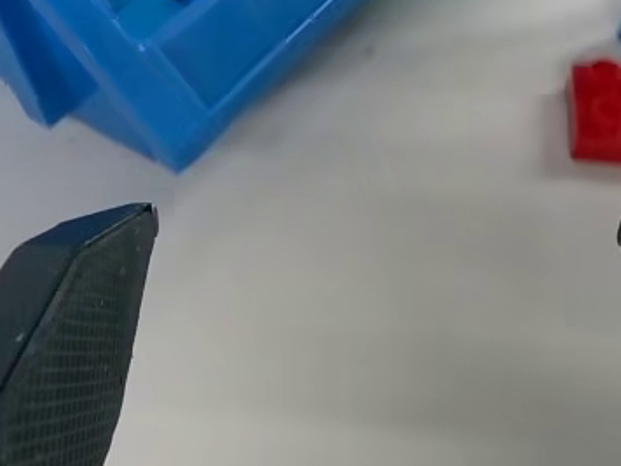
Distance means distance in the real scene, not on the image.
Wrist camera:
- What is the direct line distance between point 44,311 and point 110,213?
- 2.7 cm
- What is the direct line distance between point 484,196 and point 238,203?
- 6.8 cm
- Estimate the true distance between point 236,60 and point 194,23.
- 1.5 cm
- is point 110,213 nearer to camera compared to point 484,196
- yes
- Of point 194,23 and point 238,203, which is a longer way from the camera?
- point 238,203
